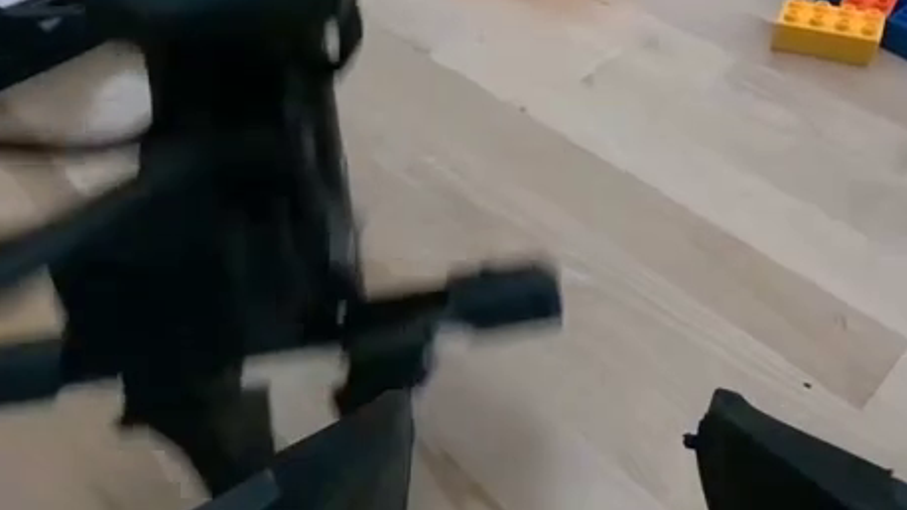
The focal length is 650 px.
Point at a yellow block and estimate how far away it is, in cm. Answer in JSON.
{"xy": [822, 30], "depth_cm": 41.2}
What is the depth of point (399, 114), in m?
0.417
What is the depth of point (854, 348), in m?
0.296
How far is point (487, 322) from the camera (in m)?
0.193
